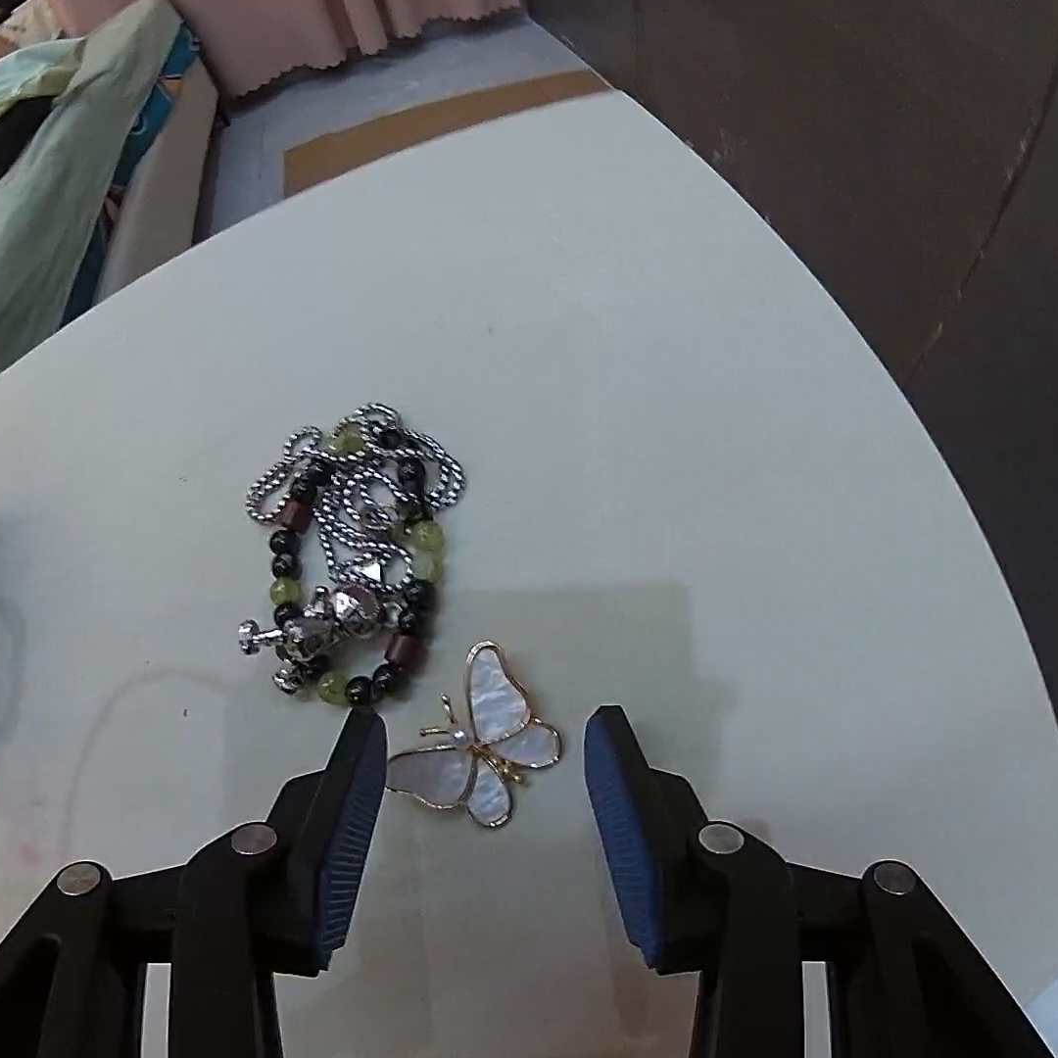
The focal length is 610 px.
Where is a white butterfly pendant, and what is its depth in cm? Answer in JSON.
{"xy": [470, 771], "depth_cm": 12.8}
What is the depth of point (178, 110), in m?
0.770
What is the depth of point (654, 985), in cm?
10.7
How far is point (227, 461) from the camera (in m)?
0.175
